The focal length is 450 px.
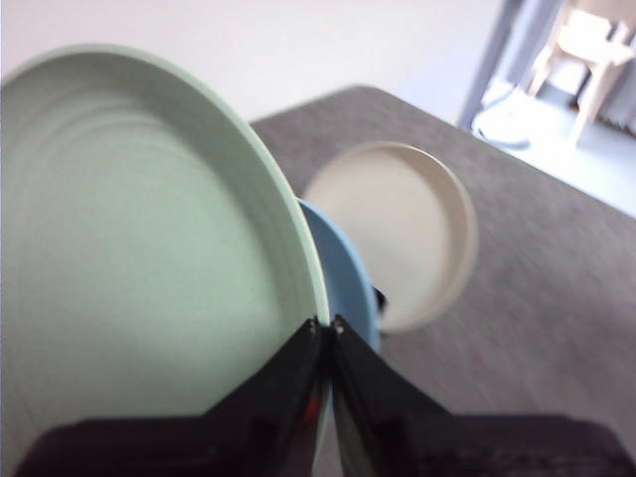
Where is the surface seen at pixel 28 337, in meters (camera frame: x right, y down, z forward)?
(-0.119, 0.039, 0.181)

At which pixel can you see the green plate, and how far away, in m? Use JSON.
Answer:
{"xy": [128, 247], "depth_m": 0.170}

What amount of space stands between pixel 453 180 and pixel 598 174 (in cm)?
254.5

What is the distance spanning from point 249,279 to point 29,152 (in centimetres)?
9.8

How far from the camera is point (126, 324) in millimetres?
172

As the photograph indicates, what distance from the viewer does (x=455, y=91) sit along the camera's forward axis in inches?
57.54

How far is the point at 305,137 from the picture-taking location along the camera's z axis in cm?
81.0

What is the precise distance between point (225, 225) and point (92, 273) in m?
0.058

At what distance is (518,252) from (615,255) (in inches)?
6.19

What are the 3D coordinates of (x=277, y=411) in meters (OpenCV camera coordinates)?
(-0.008, 0.031, 0.080)

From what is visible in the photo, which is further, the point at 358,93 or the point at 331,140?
the point at 358,93

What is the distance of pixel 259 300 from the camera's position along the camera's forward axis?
159mm

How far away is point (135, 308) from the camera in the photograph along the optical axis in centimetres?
17.1

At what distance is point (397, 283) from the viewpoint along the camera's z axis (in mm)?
489

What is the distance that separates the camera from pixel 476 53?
1404 millimetres

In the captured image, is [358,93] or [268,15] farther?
[358,93]

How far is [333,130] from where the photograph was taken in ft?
2.768

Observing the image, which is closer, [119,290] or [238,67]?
[119,290]
